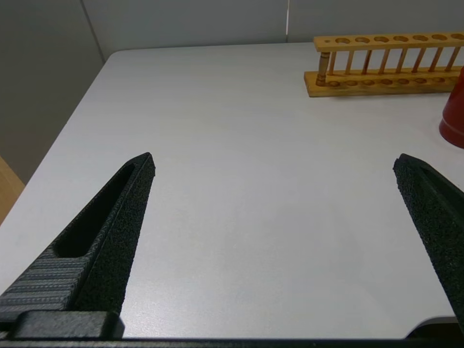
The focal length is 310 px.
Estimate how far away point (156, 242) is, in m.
0.280
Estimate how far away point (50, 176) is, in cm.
34.1
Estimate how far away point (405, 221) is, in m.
0.292
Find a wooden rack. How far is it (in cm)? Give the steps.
Pixel: (399, 80)
Endpoints: (383, 35), (385, 93)
Size in pixels = √((385 - 383)² + (93 - 35)²) = 58 px
Real size ≈ 8.1 cm
Distance from the camera = focal length × real size / size in pixels = 310 × 8.1 / 58 = 43.3 cm
